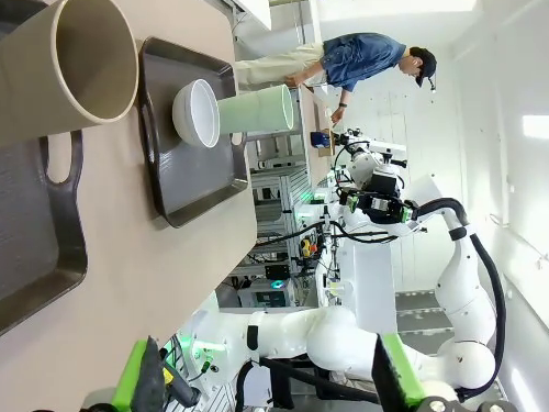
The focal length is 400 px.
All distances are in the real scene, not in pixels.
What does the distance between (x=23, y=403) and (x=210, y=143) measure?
0.489 m

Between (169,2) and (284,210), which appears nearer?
(169,2)

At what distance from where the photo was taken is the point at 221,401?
1023mm

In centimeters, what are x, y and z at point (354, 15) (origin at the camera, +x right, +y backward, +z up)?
(84.9, -400.6, 210.7)

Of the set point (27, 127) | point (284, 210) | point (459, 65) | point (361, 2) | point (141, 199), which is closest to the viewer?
point (27, 127)

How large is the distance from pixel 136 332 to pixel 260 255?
207.1 centimetres

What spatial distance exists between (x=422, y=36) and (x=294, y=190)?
3267 millimetres

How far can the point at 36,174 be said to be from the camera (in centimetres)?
34.7

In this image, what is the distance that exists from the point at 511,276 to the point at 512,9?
2.645 metres

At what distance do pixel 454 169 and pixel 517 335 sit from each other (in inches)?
97.30

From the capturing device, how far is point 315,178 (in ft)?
7.943

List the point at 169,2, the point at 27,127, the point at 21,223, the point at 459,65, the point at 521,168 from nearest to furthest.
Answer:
the point at 27,127, the point at 21,223, the point at 169,2, the point at 521,168, the point at 459,65

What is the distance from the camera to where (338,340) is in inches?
32.19

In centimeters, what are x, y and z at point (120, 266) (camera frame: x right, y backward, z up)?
(-19.7, -47.7, -7.4)

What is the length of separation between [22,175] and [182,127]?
0.998ft

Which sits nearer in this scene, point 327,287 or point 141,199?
point 141,199

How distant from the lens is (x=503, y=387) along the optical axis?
350.6 cm

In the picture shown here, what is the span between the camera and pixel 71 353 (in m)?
0.365

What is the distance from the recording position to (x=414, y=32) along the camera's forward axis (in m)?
4.314

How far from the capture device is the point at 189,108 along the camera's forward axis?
1.923ft

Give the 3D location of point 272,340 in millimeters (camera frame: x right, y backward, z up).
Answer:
(-6, -875, -305)

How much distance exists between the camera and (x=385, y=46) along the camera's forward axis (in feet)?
7.915
